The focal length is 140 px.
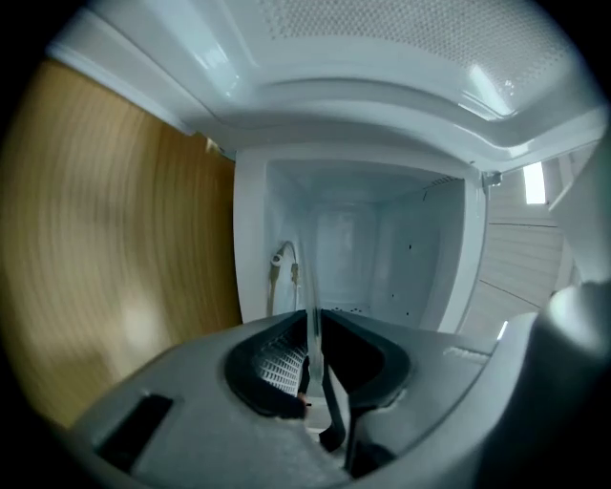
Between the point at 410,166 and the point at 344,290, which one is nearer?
the point at 410,166

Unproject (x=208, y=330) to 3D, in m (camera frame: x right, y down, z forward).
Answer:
(-0.105, 0.094, 0.121)

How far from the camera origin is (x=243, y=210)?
4.26 inches

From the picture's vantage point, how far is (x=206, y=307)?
11.4 cm

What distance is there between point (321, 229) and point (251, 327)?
0.27 metres

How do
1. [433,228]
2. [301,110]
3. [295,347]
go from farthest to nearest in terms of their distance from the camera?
[433,228]
[295,347]
[301,110]

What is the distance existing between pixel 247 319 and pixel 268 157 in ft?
0.49

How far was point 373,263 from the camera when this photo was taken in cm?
31.6

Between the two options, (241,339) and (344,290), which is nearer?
(241,339)

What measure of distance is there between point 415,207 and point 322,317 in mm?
171

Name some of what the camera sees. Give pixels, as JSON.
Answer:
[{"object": "clear glass turntable plate", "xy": [311, 287]}]

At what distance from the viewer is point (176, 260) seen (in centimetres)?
8.7

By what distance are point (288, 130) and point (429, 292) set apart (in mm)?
191

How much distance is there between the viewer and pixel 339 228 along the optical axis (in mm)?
325

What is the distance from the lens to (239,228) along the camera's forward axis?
11.1cm

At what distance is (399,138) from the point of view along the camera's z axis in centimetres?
7.3

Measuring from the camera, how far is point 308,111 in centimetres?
6.2

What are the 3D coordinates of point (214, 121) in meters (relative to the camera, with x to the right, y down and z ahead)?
(-0.057, -0.075, 0.064)
